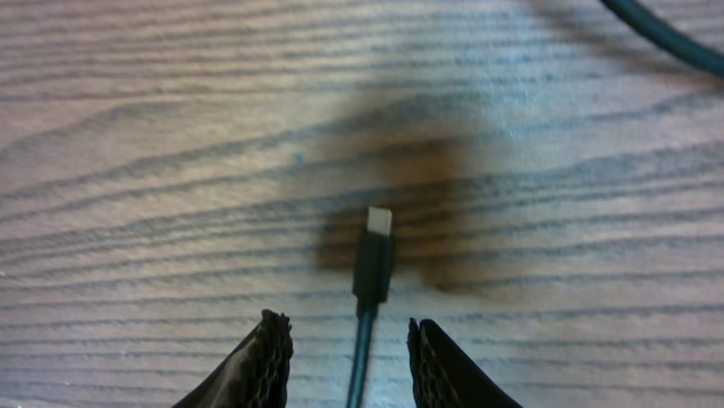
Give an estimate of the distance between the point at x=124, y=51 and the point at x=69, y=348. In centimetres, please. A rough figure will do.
around 12 cm
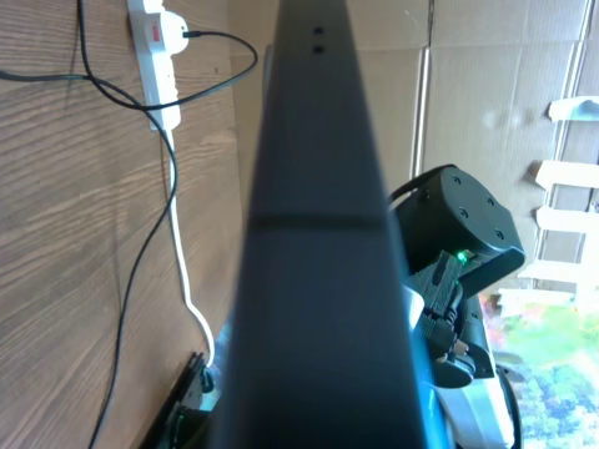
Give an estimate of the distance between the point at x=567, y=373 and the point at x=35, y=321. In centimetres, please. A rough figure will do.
around 127 cm
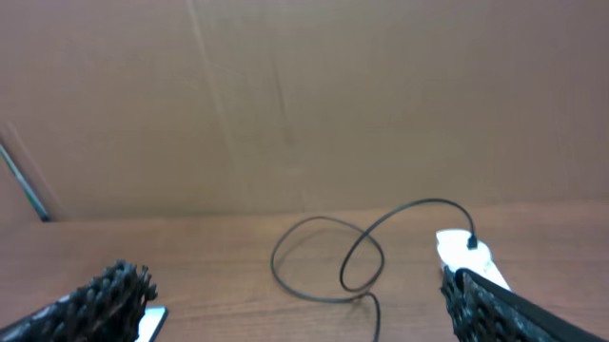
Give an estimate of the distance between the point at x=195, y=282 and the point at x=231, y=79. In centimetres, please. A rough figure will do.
around 40 cm
